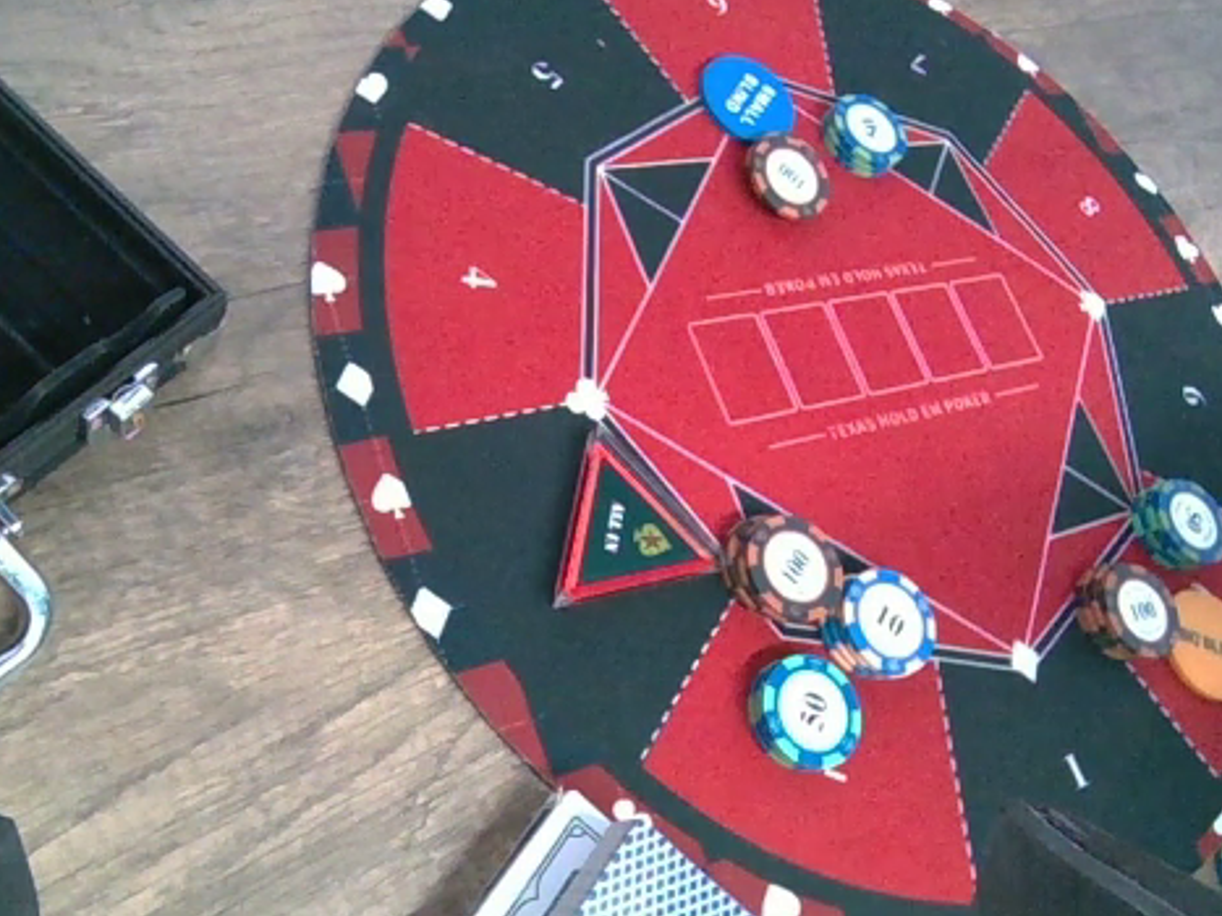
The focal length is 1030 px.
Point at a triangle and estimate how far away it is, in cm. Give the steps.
Position in the image: (631, 543)
Opposite edges: (601, 429), (636, 588)
Apparent size = √((636 - 601)² + (588 - 429)²) = 163 px
Physical size ≈ 6.1 cm
Depth = focal length · physical size / apparent size = 1030 · 6.1 / 163 = 38.5 cm
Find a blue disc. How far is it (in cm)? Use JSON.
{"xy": [747, 98], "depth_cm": 47.0}
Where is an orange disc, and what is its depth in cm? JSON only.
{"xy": [1212, 660], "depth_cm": 43.8}
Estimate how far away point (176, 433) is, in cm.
33.3
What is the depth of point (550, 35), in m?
0.45
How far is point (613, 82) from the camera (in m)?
0.45
